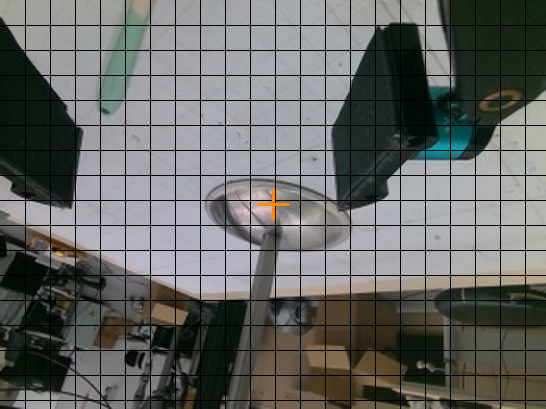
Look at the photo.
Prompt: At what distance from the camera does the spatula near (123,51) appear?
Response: ~0.22 meters

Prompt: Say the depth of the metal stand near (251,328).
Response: ~0.33 meters

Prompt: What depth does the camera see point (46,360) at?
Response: ~3.08 meters

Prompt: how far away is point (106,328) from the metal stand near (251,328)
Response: ~4.70 meters

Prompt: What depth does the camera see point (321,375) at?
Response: ~2.37 meters

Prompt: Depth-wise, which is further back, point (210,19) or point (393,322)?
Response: point (393,322)

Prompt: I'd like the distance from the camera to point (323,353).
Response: ~2.14 meters

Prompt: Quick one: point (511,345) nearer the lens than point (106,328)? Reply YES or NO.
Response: YES

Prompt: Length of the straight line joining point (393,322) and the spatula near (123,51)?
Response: ~2.57 meters

